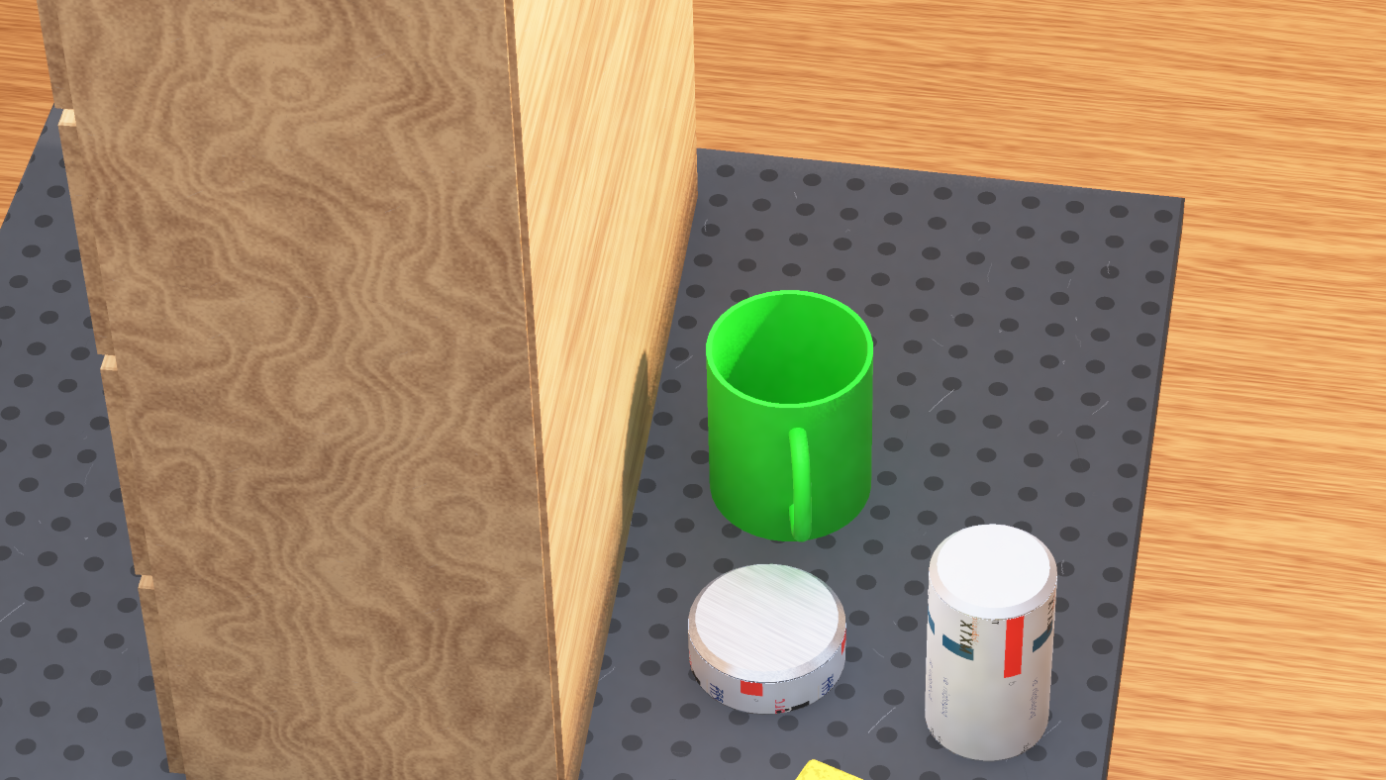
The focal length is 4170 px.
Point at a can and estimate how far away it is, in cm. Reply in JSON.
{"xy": [766, 638], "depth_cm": 223.4}
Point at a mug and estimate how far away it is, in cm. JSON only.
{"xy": [790, 445], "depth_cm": 225.9}
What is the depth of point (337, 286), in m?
1.92
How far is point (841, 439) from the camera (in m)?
2.29
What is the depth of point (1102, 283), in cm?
247.1
